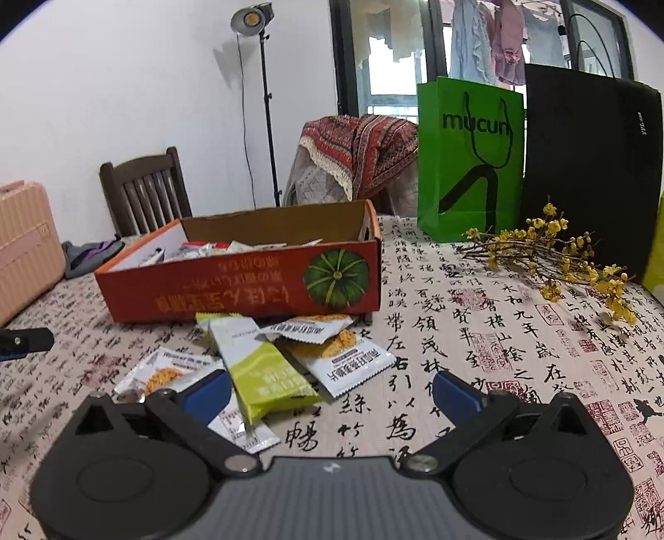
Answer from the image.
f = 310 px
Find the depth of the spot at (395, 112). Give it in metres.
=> Somewhere near 2.559 m.
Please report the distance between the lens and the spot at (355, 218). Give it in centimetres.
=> The camera is 46.8 cm from the spot at (355, 218).
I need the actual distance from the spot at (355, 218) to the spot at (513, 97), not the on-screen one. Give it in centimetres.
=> Close to 34.4 cm.
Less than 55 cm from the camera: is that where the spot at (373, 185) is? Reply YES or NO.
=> NO
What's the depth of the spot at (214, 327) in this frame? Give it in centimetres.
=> Roughly 26.5 cm.
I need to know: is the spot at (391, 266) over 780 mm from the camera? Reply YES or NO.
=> NO
